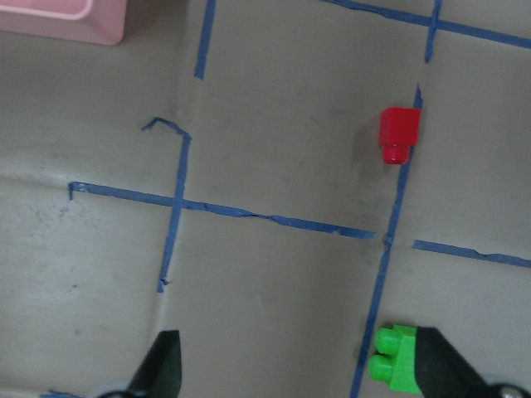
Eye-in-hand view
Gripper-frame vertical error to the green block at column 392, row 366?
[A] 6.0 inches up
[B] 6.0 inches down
B

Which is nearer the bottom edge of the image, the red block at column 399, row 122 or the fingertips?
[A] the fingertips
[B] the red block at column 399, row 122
A

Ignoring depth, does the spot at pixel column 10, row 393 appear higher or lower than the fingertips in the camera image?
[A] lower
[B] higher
A

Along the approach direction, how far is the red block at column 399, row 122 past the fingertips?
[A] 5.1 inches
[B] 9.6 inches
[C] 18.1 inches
B

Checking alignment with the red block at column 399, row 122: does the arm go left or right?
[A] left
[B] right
B

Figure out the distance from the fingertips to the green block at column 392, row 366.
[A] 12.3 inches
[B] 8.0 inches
A

